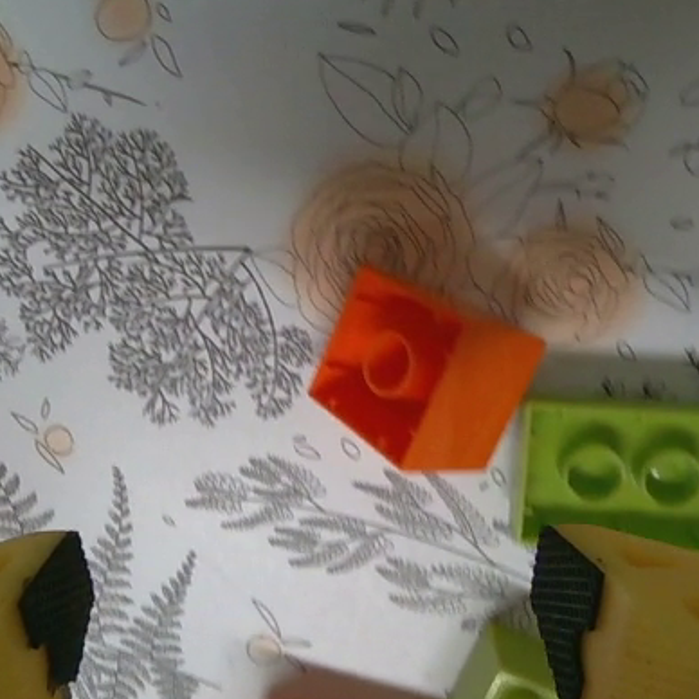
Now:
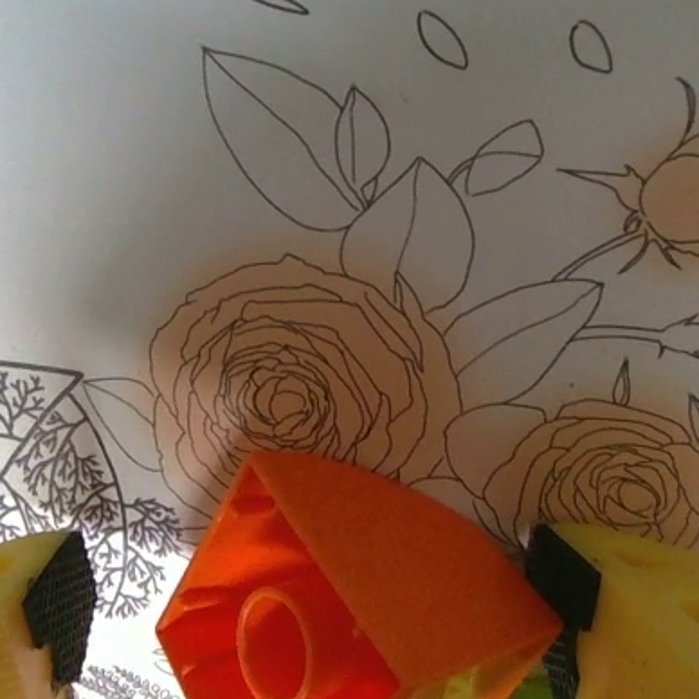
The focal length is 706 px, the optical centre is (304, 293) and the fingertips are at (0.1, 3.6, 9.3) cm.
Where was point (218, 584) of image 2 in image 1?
[345, 358]
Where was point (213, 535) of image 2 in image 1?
[341, 326]
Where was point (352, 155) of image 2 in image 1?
[402, 105]
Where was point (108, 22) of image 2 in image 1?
[268, 45]
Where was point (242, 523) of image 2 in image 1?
[362, 310]
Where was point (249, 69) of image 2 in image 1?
[345, 64]
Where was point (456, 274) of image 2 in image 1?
[463, 164]
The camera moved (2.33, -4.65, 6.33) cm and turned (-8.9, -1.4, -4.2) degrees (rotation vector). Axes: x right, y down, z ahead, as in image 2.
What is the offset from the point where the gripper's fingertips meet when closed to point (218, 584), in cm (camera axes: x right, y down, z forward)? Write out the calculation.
In image 1: (345, 358)
Lens distortion: small
Corrected for the turn = (345, 358) rotated by (8.9, 1.4, 4.2) degrees = (361, 252)
Shift in y = 252 - 584 = -332 px
Pixels from centre = 252 - 293 = -41 px
Depth = (focal length × move down - pixels from centre × move ahead) / shift = (706 × (-4.65) - (-41) × 6.33) / (-332) = (-3282.9 - (-259.53)) / (-332) = -3023.37 / (-332) = 9.1 cm
Right of the camera = (x - centre x) × depth / focal length = (218 - 304) × 9.1 / 706 = -1.1 cm
Down from the camera = (y - centre y) × depth / focal length = (584 - 293) × 9.1 / 706 = 3.8 cm
Offset = (right, down, depth) - fingertips = (-1.1, 3.8, 9.1) - (0.1, 3.6, 9.3) = (-1.2, 0.2, -0.2) cm
Would the fingertips close on that exact spot? yes
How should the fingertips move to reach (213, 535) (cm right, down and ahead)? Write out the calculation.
In image 1: (341, 326)
Lens distortion: small
Corrected for the turn = (341, 326) rotated by (8.9, 1.4, 4.2) degrees = (360, 219)
Shift in y = 219 - 535 = -316 px
Pixels from centre = 219 - 293 = -74 px
Depth = (focal length × move down - pixels from centre × move ahead) / shift = (706 × (-4.65) - (-74) × 6.33) / (-316) = (-3282.9 - (-468.42)) / (-316) = -2814.48 / (-316) = 8.9 cm
Right of the camera = (x - centre x) × depth / focal length = (213 - 304) × 8.9 / 706 = -1.1 cm
Down from the camera = (y - centre y) × depth / focal length = (535 - 293) × 8.9 / 706 = 3.1 cm
Offset = (right, down, depth) - fingertips = (-1.1, 3.1, 8.9) - (0.1, 3.6, 9.3) = (-1.2, -0.5, -0.4) cm
Would the fingertips close on that exact spot? yes
